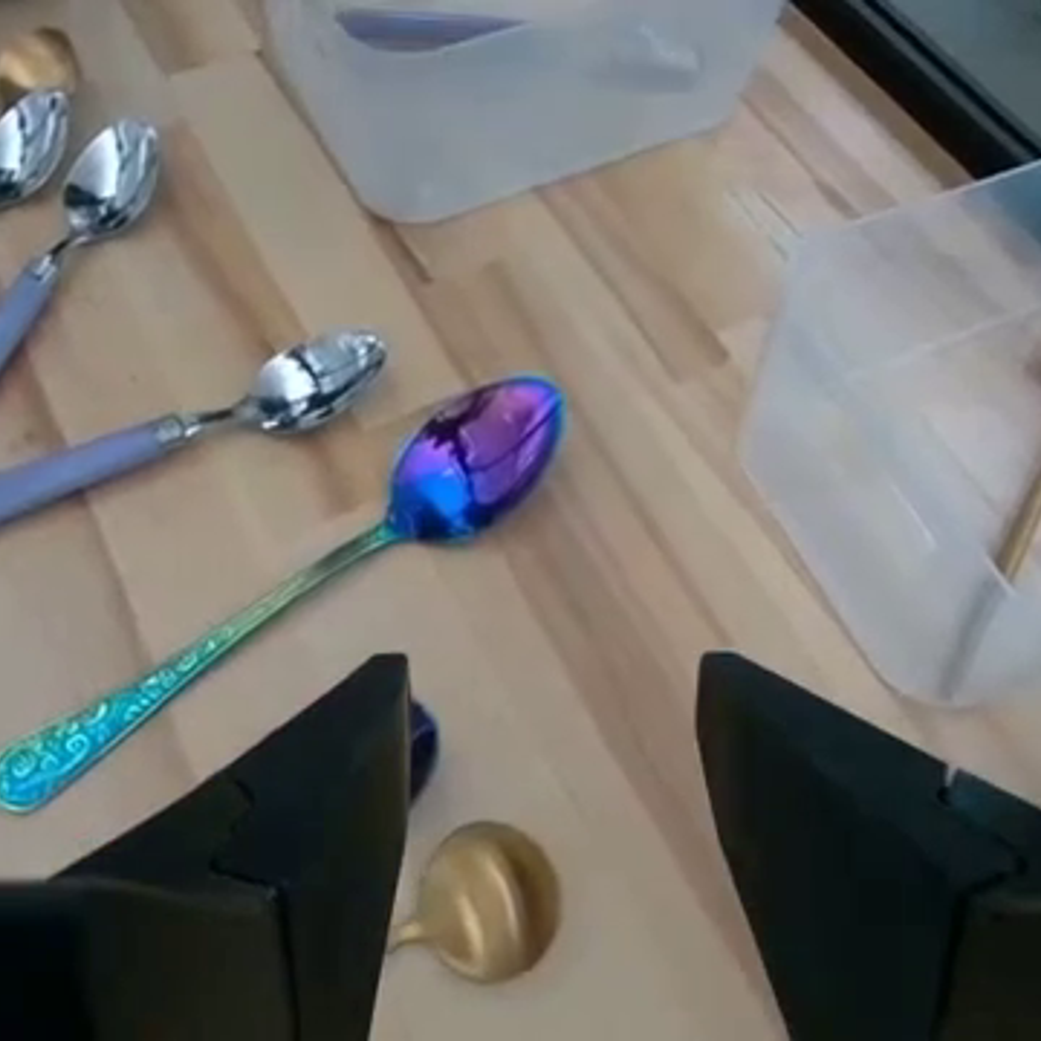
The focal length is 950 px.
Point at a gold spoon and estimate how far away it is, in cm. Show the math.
Pixel: (490, 900)
Edges: (457, 969), (524, 834)
Span in the image = sqrt((524 - 457)**2 + (969 - 834)**2) = 151 px
True span ~ 3.8 cm
Depth = focal length * true span / span in the image = 950 * 3.8 / 151 = 23.9 cm
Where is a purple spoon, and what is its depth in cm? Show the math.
Pixel: (475, 458)
Edges: (28, 810), (560, 392)
Span in the image = sqrt((560 - 28)**2 + (810 - 392)**2) = 677 px
True span ~ 20.0 cm
Depth = focal length * true span / span in the image = 950 * 20.0 / 677 = 28.1 cm
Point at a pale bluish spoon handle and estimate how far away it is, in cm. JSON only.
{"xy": [59, 753], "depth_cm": 26.8}
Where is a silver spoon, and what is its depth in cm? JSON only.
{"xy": [316, 377], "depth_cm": 31.8}
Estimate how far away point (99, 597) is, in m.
0.293
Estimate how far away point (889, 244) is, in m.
0.290
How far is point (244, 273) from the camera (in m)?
0.358
